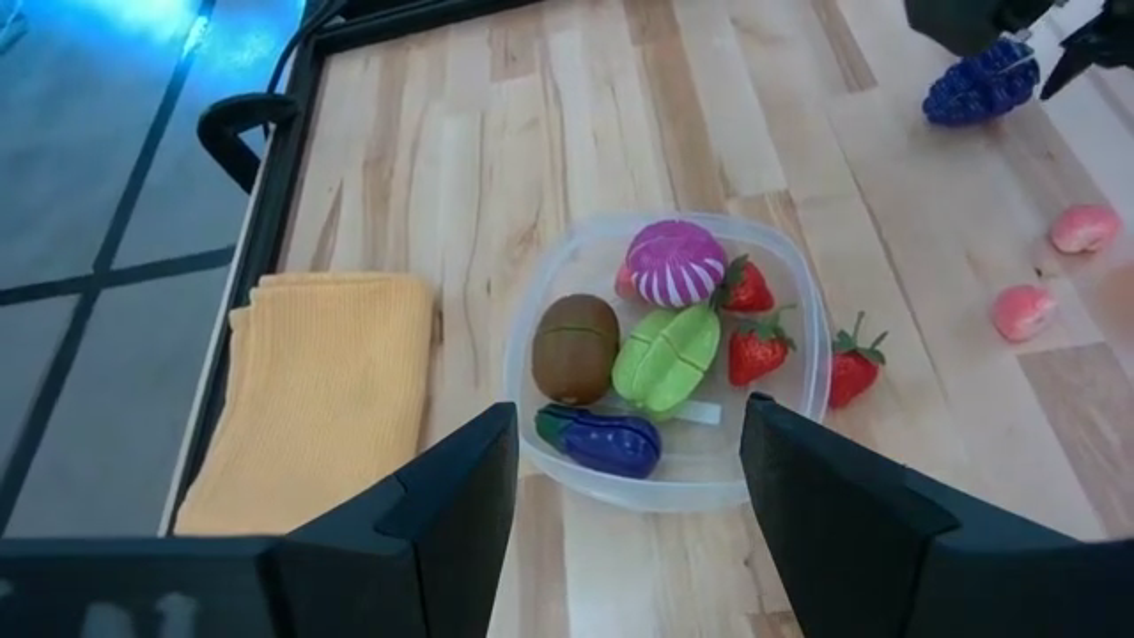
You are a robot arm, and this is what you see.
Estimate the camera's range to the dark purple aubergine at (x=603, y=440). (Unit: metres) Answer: 0.305
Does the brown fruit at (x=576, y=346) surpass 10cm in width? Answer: Nope
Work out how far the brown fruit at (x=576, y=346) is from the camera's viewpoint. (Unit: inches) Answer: 12.5
